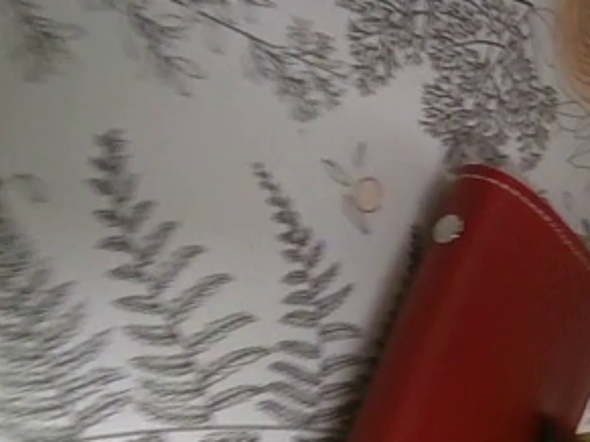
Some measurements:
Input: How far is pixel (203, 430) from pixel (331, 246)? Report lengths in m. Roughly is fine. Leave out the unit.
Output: 0.04
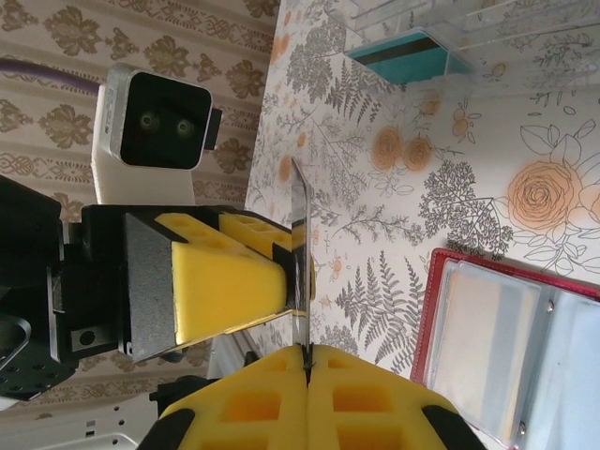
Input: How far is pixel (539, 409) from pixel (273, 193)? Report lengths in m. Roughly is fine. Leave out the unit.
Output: 0.42
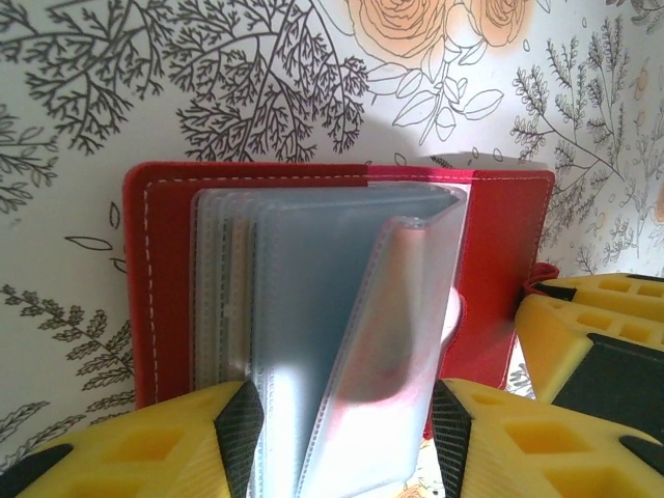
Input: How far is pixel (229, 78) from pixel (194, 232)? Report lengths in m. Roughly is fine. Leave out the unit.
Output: 0.03
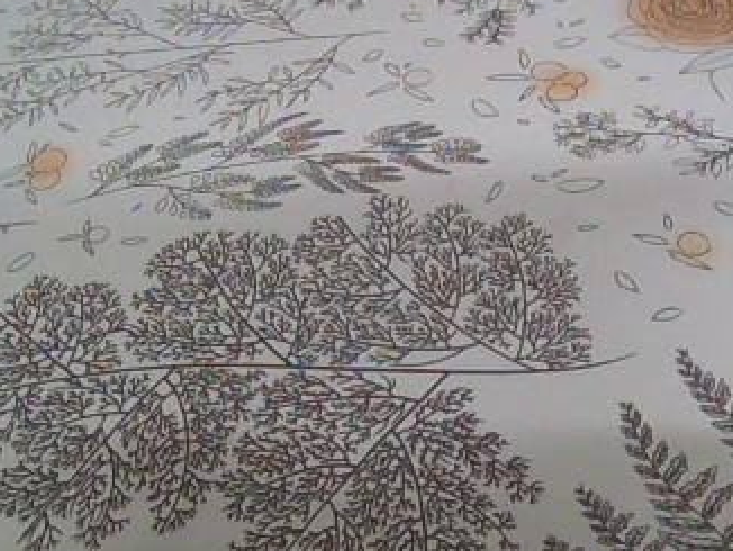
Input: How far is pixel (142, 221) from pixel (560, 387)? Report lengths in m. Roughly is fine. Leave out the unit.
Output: 0.12
